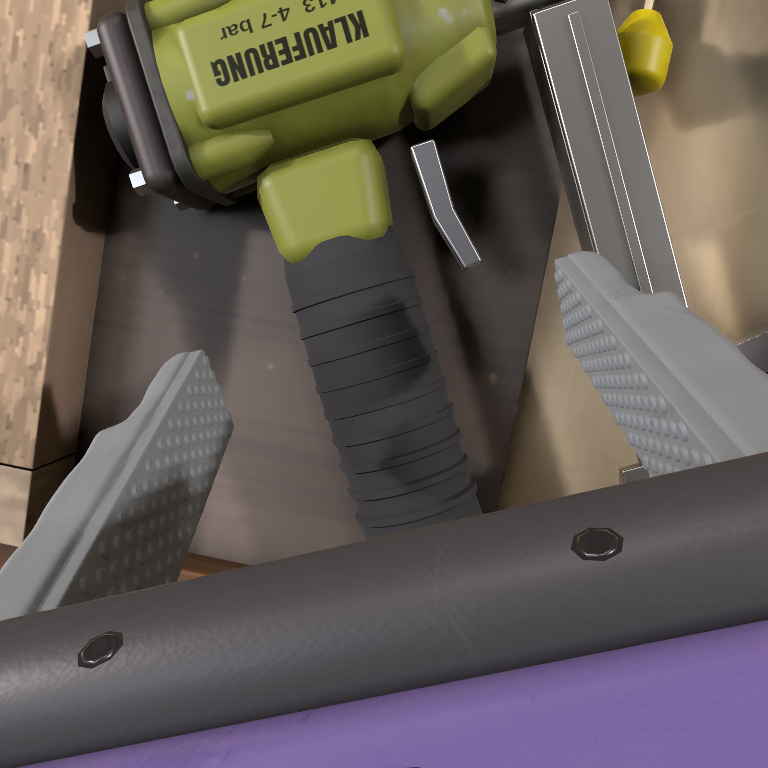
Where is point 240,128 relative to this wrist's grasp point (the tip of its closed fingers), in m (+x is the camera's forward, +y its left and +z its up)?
(0.022, 0.042, 0.065)

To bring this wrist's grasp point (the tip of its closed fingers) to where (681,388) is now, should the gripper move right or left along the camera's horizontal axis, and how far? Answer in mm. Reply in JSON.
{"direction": "right", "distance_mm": 45}

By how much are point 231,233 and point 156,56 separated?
0.070 metres

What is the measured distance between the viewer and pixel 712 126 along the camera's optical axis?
261mm

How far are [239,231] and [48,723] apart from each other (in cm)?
21.4

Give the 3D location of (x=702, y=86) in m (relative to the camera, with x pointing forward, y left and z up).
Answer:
(0.259, -0.116, 0.108)

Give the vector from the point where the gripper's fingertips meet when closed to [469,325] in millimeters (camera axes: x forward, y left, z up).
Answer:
(72, -30, 11)

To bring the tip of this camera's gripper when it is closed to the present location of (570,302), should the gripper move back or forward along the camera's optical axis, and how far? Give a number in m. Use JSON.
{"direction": "back", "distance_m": 0.022}

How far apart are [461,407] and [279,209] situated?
0.319ft

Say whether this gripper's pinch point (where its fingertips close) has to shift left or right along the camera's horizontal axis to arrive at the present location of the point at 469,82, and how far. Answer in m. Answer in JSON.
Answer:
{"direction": "right", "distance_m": 0.025}

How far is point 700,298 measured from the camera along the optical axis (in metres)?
0.268

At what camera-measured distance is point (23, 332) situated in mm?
239

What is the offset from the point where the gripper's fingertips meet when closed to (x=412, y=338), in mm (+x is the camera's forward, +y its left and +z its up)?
(34, -8, 4)

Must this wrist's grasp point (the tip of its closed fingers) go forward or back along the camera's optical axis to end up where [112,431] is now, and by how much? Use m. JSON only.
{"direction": "back", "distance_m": 0.036}

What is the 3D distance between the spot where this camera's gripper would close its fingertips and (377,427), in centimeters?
4.0

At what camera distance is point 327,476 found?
0.877 feet

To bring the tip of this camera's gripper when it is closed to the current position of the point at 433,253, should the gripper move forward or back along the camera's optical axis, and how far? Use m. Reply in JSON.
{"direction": "forward", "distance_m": 0.070}

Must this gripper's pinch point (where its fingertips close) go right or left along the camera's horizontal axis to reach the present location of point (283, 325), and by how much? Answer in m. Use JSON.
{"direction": "left", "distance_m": 0.037}

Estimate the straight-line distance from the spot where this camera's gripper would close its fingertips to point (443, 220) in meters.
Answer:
0.056

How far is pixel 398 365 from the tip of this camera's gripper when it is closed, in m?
0.031
